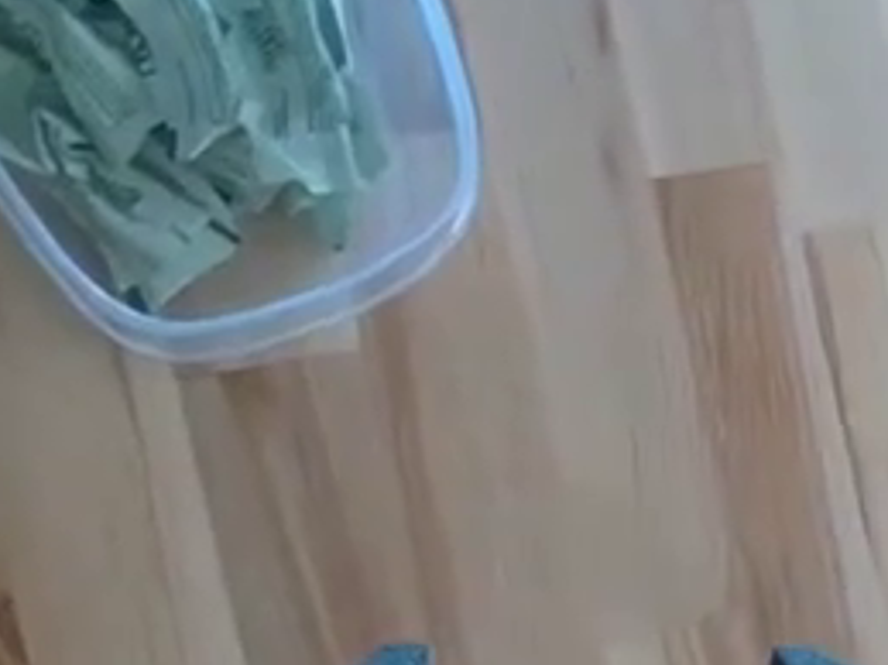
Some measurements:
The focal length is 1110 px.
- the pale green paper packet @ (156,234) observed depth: 23.2 centimeters
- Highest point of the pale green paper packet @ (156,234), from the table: 3.0 centimeters
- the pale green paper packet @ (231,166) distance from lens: 24.1 centimeters
